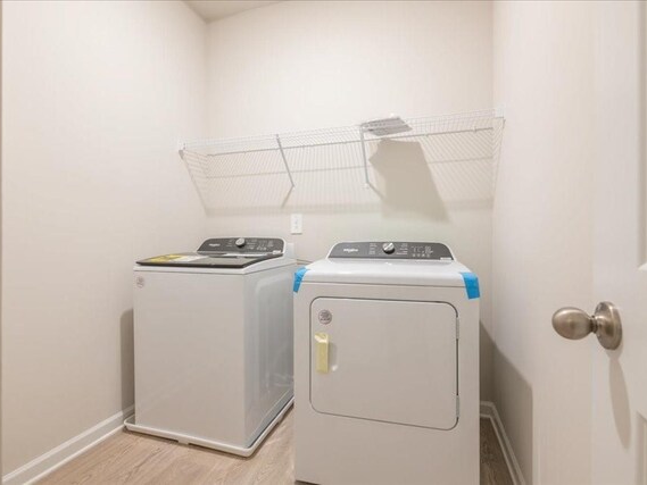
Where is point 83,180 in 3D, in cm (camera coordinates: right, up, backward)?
(-116, 30, -152)

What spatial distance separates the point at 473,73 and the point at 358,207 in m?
1.02

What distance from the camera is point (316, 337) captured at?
1.30 m

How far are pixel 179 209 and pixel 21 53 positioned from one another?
3.46 feet

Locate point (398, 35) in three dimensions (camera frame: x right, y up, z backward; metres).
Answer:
(0.47, 1.29, -2.02)

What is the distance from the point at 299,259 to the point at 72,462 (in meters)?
1.52

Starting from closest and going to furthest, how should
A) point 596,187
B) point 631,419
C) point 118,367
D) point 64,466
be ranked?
point 631,419
point 596,187
point 64,466
point 118,367

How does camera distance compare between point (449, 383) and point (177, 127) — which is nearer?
point (449, 383)

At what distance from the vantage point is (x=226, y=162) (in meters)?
2.37

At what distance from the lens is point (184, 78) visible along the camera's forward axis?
86.7 inches

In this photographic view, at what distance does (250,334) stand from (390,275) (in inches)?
29.0

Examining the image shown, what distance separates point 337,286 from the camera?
4.23 feet

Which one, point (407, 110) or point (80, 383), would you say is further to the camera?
point (407, 110)

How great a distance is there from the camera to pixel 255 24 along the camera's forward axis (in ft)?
7.52

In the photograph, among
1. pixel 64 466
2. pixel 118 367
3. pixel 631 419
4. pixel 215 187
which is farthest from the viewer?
pixel 215 187

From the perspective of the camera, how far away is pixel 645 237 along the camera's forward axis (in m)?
0.43

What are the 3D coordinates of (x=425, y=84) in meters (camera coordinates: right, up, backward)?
(0.62, 0.97, -1.98)

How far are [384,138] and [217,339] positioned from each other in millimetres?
1527

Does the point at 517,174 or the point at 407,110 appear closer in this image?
the point at 517,174

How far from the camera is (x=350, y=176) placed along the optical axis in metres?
2.12

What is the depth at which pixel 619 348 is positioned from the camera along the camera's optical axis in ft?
1.51

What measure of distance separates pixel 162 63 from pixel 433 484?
261 cm

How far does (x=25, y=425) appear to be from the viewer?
4.21ft
